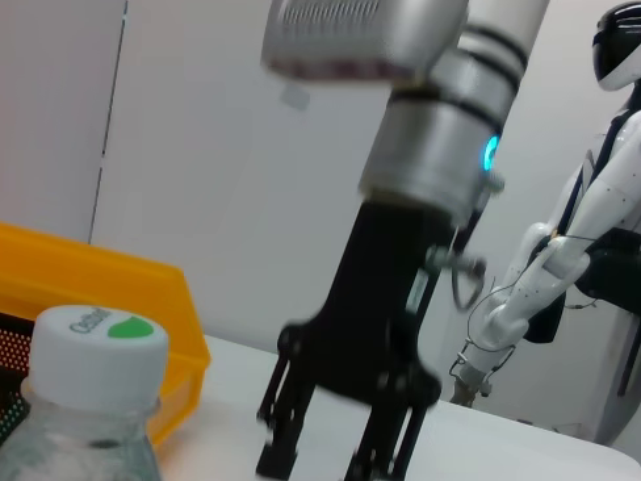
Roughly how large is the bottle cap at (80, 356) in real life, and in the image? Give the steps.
Real size ≈ 3.1 cm
Edge pixels: (30, 351), (164, 367)
Size in the image = sqrt((164 - 30)^2 + (367 - 351)^2) = 135 px
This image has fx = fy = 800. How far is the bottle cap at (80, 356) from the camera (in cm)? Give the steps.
Distance = focal length * real size / size in the image = 800 * 3.1 / 135 = 18.4 cm
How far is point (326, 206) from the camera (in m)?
0.792
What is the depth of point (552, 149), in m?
2.200
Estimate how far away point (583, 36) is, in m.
2.141
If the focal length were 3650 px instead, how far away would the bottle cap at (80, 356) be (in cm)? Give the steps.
Distance = focal length * real size / size in the image = 3650 * 3.1 / 135 = 83.8 cm
